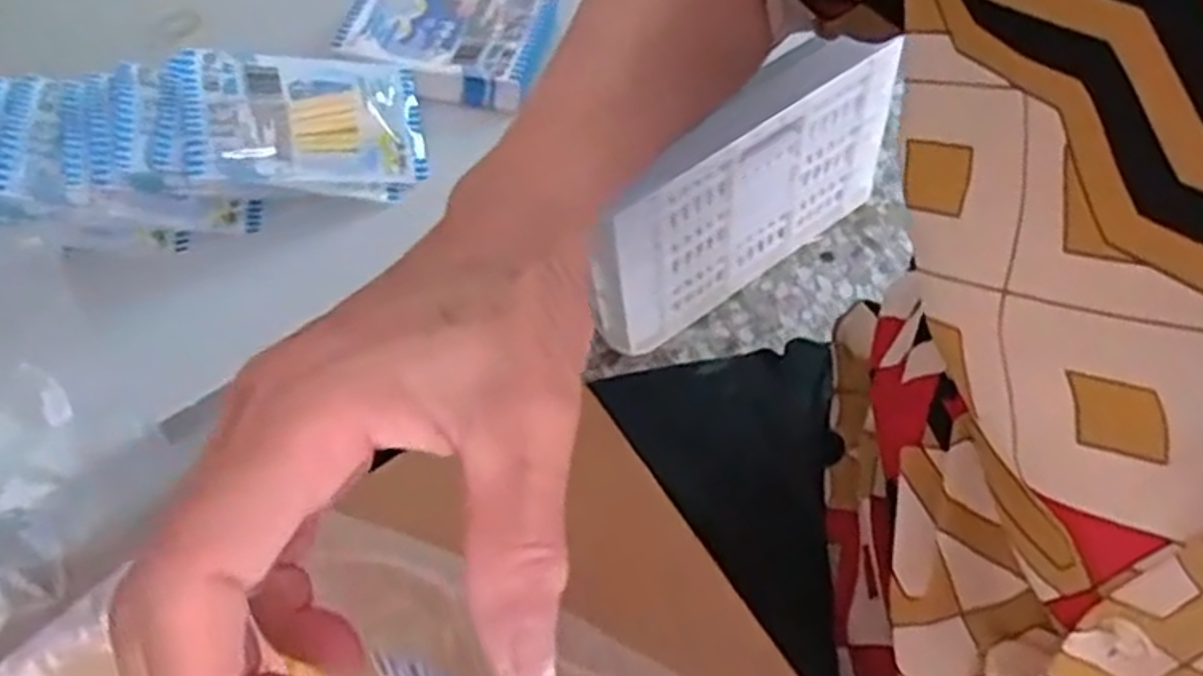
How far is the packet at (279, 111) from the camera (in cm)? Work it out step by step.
Endpoints: (179, 116), (422, 128)
True span ≈ 11.6 cm
Apparent span = √((422 − 179)² + (128 − 116)²) = 243 px
Focal length ≈ 970 px
Distance from the camera = focal length × true span / apparent span = 970 × 11.6 / 243 = 46.3 cm
